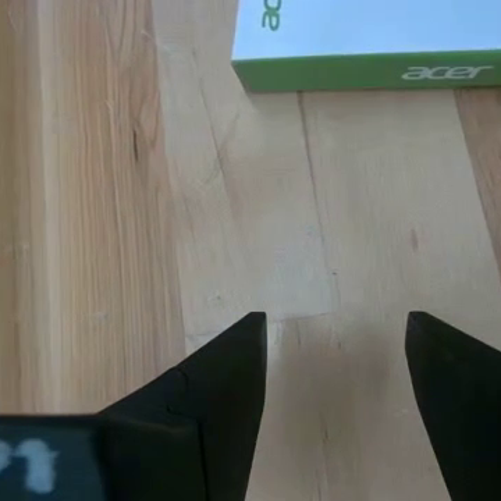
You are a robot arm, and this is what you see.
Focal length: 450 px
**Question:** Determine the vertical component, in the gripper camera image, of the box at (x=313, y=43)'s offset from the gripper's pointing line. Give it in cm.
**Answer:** up by 6.8cm

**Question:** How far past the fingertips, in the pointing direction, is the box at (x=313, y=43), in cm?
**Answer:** 4.0cm

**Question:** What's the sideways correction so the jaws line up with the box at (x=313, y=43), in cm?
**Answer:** left by 0.6cm

